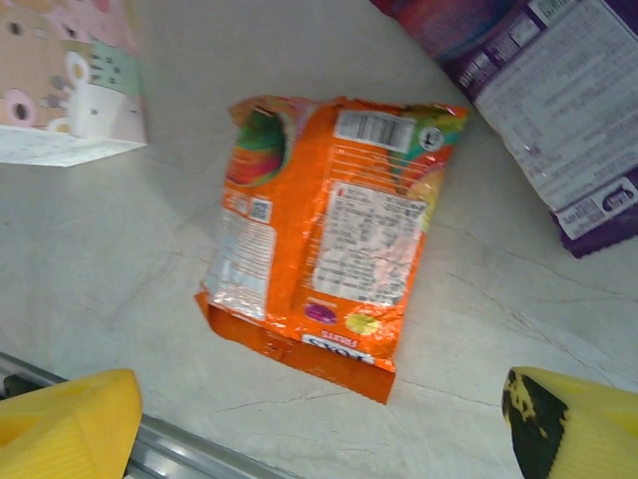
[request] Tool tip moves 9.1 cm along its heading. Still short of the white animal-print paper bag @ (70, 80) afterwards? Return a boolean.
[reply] True
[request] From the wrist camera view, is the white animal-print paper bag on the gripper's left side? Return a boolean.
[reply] True
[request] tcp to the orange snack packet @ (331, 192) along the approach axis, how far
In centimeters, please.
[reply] 12.2
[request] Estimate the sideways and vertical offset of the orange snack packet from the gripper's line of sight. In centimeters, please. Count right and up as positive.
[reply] 0.7, 0.7
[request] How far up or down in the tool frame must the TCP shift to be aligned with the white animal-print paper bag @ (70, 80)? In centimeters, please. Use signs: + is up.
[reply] 5.5
